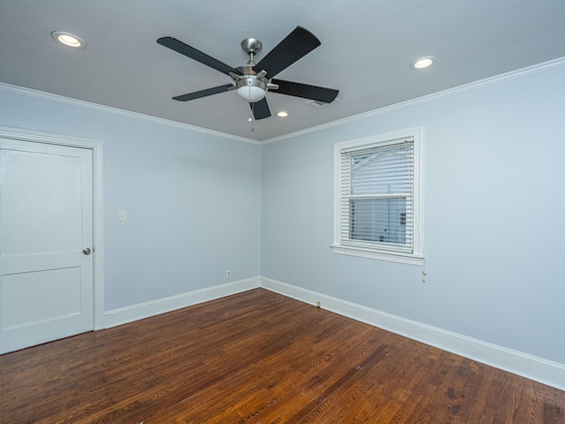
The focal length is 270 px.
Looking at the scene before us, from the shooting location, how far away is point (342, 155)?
3692mm

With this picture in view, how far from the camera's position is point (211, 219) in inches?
166

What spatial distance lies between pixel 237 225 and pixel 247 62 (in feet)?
9.25

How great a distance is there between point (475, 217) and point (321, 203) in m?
1.85

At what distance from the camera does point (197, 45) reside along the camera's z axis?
1941 millimetres

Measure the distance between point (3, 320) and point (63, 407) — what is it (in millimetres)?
1413

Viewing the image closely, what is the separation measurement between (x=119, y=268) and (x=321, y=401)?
2737 mm

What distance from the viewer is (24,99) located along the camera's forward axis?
106 inches

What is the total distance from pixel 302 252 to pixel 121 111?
3.09m

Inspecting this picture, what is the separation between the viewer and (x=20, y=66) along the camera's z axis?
2.22 m

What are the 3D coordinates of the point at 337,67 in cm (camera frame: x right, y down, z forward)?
(45, -121, 226)

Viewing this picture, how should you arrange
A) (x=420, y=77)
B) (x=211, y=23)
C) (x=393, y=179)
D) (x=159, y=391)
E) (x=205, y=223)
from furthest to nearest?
(x=205, y=223) > (x=393, y=179) > (x=420, y=77) > (x=159, y=391) > (x=211, y=23)

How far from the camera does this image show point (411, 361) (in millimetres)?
2571

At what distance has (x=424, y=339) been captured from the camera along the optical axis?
2.93 meters

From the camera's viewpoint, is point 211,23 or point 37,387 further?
point 37,387

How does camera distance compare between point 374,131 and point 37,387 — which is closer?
point 37,387

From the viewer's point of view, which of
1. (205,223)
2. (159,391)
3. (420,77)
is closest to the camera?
(159,391)

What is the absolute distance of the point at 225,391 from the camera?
2.12m

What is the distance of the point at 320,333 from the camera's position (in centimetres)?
312

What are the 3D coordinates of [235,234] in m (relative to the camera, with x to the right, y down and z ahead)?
(-0.79, 0.39, 4.53)

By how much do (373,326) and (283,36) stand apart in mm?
3178

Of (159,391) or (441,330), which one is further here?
(441,330)

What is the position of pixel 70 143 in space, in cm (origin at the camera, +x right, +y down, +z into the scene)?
(-236, -76, 295)
